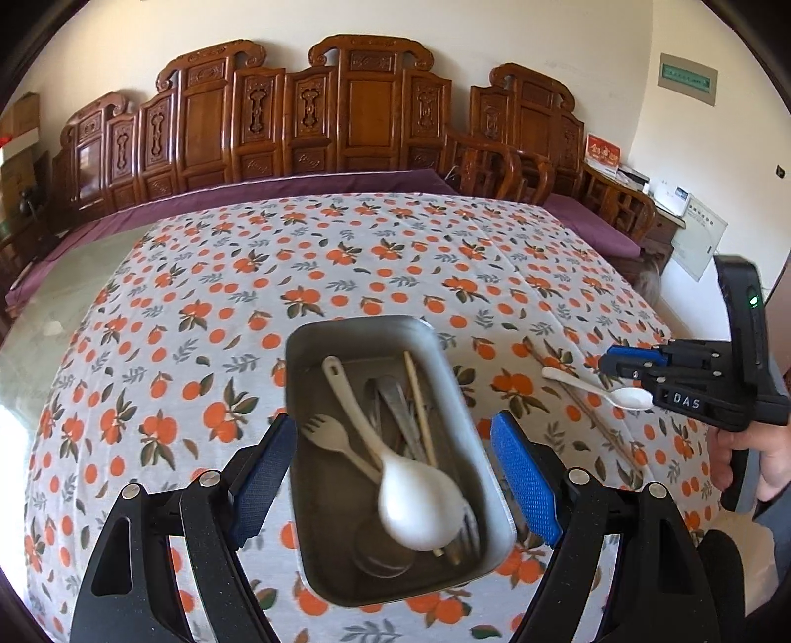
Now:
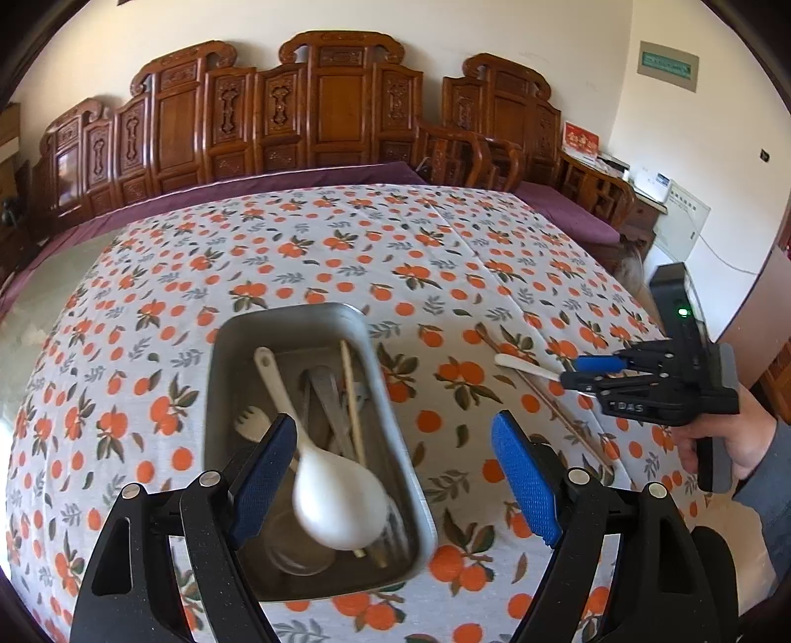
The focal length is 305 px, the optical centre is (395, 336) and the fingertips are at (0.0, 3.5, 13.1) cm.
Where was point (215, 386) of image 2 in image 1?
[289, 395]
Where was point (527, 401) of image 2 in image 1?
[570, 411]
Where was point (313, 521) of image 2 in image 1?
[397, 524]
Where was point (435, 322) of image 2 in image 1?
[486, 335]
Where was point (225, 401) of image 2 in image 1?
[293, 409]
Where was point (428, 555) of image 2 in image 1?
[503, 551]
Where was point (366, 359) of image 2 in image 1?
[434, 370]
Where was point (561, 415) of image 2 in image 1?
[599, 425]
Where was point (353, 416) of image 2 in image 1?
[422, 424]
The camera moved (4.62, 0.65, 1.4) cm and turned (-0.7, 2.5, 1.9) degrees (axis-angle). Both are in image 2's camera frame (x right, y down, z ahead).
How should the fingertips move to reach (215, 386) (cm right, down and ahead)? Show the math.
Same point in image 1: (289, 395)
Lens distortion: too large to triangulate
Depth by eye ≈ 19.1 cm
Right of the camera ≈ -13.0 cm
Down from the camera ≈ 3.6 cm
From the fingertips = (right, down, depth) − fingertips = (-13.0, 3.6, 19.1) − (0.0, 3.5, 13.1) = (-13.0, 0.1, 6.0) cm
Would closing now pinch that exact spot? no
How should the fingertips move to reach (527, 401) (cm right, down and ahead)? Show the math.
Same point in image 1: (570, 411)
Lens distortion: too large to triangulate
Depth by eye ≈ 26.3 cm
Right of the camera ≈ 12.5 cm
Down from the camera ≈ 6.1 cm
From the fingertips = (right, down, depth) − fingertips = (12.5, 6.1, 26.3) − (0.0, 3.5, 13.1) = (12.5, 2.6, 13.2) cm
Would closing now pinch that exact spot? no
